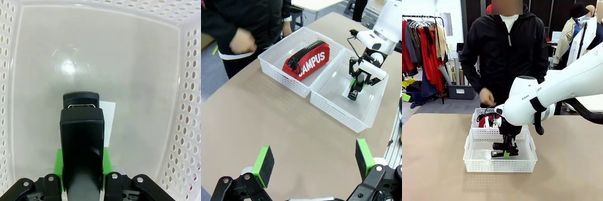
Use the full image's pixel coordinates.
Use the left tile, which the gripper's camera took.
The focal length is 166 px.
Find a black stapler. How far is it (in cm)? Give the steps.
Position in the image: (81, 150)
Edges: (62, 152), (103, 152)
Size in pixels = 103 − 62 = 41 px
True size ≈ 2.7 cm
Distance from the camera = focal length × true size ÷ size in pixels = 166 × 2.7 ÷ 41 = 10.9 cm
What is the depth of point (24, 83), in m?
0.17
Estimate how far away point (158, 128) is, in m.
0.18
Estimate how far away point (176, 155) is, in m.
0.16
